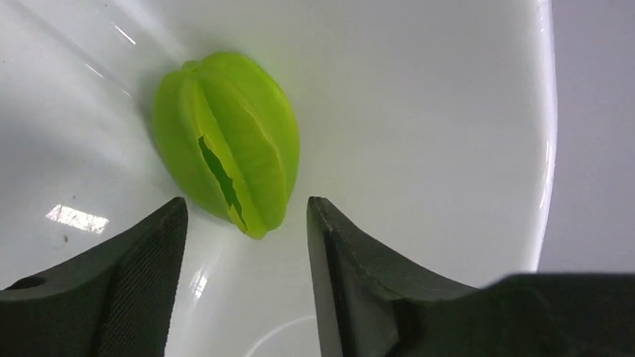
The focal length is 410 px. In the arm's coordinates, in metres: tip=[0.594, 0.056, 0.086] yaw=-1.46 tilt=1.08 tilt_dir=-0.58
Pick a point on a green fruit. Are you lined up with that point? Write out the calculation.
Green fruit: pixel (225, 127)
Spot straight below the gripper: (175, 190)
Gap right in the image ≈ 0.004 m
Gap up in the image ≈ 0.028 m
Image right, in the arm's axes = (cos(yaw), sin(yaw)) = (cos(-1.46), sin(-1.46)) = (0.111, -0.994)
Image up, in the arm's axes = (-sin(yaw), cos(yaw)) = (0.994, 0.111)
Move = gap right × image right + gap up × image up = 0.004 × (0.111, -0.994) + 0.028 × (0.994, 0.111) = (0.028, -0.001) m
New position = tip + move = (0.594, 0.056) + (0.028, -0.001) = (0.622, 0.055) m
Distance to move = √(0.028² + (-0.001)²) = 0.028 m
Lined up (within 0.02 m)? 0.028 ≥ 0.02, so no
